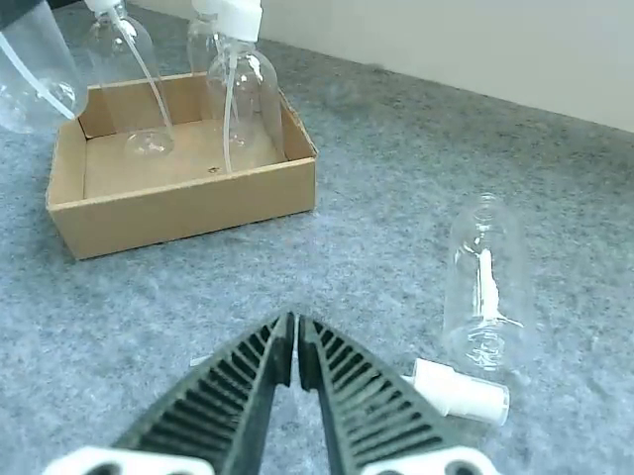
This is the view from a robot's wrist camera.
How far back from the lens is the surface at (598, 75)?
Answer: 36.1 centimetres
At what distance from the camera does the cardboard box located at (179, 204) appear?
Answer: 25.9 centimetres
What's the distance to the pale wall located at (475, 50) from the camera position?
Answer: 40.4 centimetres
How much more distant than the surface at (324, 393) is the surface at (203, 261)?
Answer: 16.7 centimetres
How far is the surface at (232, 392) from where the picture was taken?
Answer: 9.7 centimetres
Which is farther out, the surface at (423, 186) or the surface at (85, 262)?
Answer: The surface at (423, 186)
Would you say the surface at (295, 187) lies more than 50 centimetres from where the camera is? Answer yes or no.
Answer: No
